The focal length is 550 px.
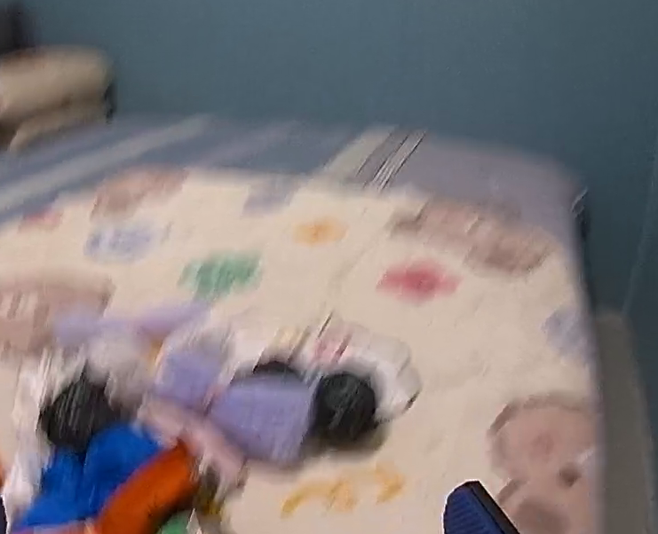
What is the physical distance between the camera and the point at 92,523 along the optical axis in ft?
0.859

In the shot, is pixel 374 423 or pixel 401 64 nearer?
pixel 374 423

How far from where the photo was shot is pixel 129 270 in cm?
63.6

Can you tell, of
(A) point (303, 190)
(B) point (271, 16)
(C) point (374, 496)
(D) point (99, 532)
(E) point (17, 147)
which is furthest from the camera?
(B) point (271, 16)

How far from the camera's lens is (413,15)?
5.344ft

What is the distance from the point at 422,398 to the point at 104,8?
7.215 ft

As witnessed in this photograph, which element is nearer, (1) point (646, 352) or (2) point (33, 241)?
(2) point (33, 241)

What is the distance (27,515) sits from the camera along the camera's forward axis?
0.259m

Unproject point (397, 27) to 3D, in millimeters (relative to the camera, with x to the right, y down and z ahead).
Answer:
(248, -784, 1663)

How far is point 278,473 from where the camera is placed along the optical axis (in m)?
0.348

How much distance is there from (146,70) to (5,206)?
1219 millimetres

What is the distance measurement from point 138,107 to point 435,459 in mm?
2105

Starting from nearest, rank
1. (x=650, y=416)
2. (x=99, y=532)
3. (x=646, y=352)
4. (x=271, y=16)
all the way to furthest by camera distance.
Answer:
(x=99, y=532) < (x=650, y=416) < (x=646, y=352) < (x=271, y=16)

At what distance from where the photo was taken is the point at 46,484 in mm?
282

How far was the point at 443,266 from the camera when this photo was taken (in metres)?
0.650

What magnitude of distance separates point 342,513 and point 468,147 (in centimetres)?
146.4

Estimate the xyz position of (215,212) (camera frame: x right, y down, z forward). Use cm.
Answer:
(-16.9, -8.4, 81.0)

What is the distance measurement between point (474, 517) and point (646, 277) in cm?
171.4

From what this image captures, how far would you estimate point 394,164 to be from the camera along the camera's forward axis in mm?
1345

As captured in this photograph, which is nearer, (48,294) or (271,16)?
(48,294)

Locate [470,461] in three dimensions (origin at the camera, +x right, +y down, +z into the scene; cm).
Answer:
(10.3, 13.3, 35.9)

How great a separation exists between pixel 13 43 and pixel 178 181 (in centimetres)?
188.5

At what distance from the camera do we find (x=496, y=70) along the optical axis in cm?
160.4
